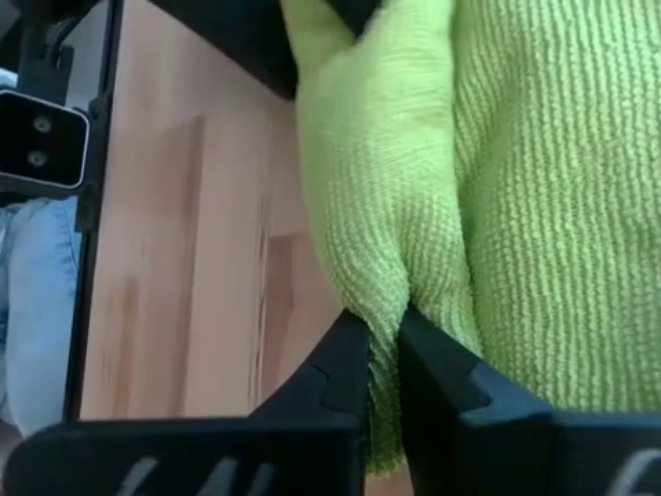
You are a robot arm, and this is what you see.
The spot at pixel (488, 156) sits 11 cm from the camera.
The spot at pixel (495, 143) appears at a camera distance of 11 cm.
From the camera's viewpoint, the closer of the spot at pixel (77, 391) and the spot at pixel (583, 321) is the spot at pixel (583, 321).
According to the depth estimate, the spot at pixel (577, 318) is 9 cm from the camera.
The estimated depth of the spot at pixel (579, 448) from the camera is 3 cm.
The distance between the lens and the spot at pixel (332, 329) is 9 cm.
